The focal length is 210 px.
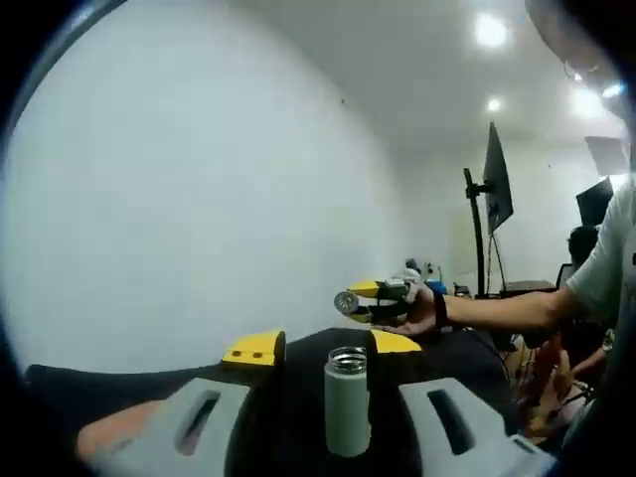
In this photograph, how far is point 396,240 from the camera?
188.1 centimetres

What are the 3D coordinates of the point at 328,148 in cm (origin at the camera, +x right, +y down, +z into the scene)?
(3.9, -51.2, 111.9)

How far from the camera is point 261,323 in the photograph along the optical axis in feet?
2.053

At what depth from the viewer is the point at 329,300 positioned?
93.8cm

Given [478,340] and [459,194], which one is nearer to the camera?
[478,340]

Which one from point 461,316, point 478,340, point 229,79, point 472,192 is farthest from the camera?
point 472,192

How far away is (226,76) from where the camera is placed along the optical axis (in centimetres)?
56.9

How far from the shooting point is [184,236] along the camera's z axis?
1.505ft

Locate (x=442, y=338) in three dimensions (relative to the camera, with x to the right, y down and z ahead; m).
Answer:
(0.415, 0.341, 0.573)

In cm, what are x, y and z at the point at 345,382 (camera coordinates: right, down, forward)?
(2.5, 14.8, 18.0)

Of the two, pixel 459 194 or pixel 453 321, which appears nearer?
pixel 453 321

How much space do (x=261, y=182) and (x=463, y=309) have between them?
0.702 m

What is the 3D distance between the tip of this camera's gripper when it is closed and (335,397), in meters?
0.135

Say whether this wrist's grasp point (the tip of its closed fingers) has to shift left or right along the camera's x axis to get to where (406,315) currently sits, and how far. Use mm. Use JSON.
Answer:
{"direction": "right", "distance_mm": 154}

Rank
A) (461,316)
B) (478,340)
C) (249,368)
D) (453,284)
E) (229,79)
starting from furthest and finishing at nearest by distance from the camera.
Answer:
(453,284)
(229,79)
(478,340)
(461,316)
(249,368)

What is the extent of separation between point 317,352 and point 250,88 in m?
1.029

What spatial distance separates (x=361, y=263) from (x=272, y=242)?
26.51 inches

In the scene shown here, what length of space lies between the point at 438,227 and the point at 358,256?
150.9 cm

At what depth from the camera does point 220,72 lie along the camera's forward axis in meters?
0.544

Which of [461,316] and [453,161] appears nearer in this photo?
[461,316]

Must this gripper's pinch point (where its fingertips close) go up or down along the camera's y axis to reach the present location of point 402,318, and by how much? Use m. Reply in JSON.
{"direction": "down", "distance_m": 0.091}

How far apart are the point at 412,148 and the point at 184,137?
2484 mm

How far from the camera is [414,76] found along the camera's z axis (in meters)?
1.221

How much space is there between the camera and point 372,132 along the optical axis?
1849mm

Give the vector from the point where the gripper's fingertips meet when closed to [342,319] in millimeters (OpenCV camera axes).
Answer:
(107, 358, 882)

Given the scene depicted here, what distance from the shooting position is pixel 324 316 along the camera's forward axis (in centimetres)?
89.5

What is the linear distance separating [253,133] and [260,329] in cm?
69.4
